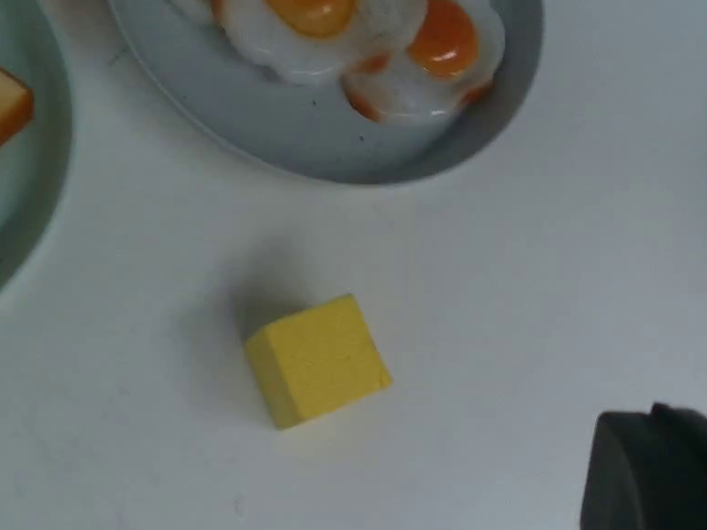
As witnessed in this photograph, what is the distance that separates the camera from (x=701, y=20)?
17.11 inches

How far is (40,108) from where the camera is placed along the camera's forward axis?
1.024ft

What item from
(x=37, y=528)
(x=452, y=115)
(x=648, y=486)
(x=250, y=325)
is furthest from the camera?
(x=452, y=115)

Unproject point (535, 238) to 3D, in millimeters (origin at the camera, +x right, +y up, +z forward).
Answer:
(80, 11, 366)

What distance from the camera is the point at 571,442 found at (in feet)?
1.119

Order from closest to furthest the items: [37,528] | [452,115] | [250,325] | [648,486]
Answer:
[648,486] → [37,528] → [250,325] → [452,115]

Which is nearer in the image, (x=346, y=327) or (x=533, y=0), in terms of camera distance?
(x=346, y=327)

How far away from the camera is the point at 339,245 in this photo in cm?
33.8

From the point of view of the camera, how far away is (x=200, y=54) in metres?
0.339

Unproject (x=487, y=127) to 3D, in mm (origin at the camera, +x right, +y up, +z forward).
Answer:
(58, 60, 365)

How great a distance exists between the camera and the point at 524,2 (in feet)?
1.264

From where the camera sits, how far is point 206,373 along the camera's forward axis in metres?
0.307

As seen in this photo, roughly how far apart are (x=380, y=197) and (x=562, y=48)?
12.8 cm

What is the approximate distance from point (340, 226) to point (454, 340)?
0.066 m

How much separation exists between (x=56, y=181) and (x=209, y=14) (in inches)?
3.76

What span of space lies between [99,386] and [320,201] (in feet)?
0.376

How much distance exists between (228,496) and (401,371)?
3.26 inches

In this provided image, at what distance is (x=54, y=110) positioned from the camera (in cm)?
31.1

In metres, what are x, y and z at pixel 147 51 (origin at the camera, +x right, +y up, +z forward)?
(-0.083, 0.086, 0.330)

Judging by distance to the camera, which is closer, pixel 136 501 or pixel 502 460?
pixel 136 501

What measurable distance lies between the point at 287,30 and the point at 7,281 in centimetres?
14.9

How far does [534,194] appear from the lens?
37.3 centimetres
